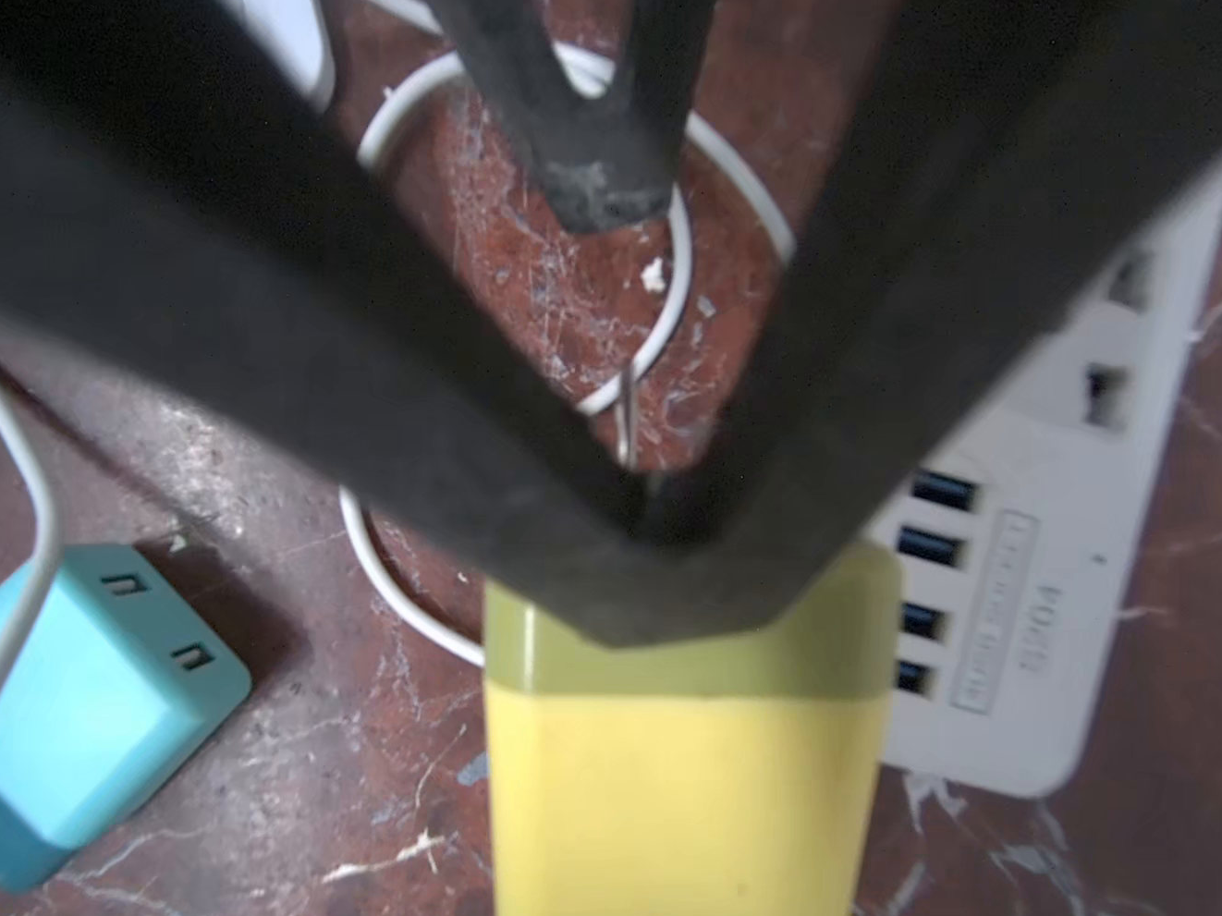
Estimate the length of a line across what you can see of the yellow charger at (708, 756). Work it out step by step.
True size ≈ 3.8 cm
Edge pixels: (489, 758), (878, 755)
Size in pixels = √((878 - 489)² + (758 - 755)²) = 389 px
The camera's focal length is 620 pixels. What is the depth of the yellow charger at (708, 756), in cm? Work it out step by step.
Distance from the camera = focal length · true size / size in pixels = 620 · 3.8 / 389 = 6.1 cm
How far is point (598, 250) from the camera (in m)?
0.133
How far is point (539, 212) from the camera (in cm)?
13.2
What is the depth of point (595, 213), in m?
0.092
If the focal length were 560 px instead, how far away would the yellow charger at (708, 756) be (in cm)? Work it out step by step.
Distance from the camera = focal length · true size / size in pixels = 560 · 3.8 / 389 = 5.5 cm
